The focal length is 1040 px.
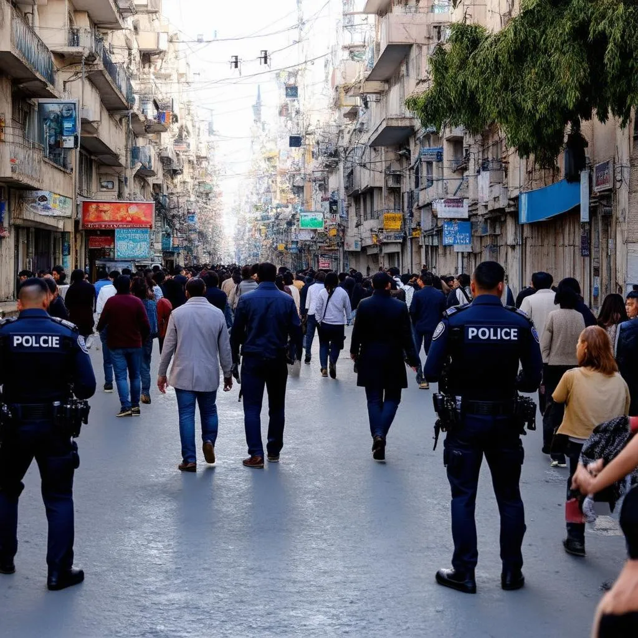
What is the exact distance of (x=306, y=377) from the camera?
17625 mm

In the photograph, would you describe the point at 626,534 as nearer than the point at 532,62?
Yes

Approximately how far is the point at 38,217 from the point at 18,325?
26.0 meters

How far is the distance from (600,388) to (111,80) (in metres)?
36.1

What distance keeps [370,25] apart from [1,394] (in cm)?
6547

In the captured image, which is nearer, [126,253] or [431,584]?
[431,584]

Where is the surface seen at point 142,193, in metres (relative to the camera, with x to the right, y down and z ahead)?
(-10.81, -7.71, 63.75)

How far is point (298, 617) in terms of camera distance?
17.2 ft

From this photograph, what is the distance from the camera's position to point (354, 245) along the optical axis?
61.6 metres

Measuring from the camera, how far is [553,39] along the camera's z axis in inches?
608

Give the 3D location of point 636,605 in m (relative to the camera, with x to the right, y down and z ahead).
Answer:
(0.73, 0.66, 2.38)

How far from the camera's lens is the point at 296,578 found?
593 cm

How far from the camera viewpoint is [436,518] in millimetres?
7441

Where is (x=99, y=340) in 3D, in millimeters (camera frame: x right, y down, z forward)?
(-5799, 568, 27406)

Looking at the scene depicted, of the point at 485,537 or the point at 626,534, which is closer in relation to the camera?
the point at 626,534

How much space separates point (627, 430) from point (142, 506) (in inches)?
158

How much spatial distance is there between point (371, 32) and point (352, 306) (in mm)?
45053

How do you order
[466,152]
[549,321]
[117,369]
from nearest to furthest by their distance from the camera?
[549,321]
[117,369]
[466,152]

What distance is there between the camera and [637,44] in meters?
14.5

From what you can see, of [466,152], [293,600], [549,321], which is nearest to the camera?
[293,600]

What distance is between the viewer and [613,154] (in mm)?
20156

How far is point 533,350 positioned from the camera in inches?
241

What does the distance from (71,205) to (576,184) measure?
1834cm
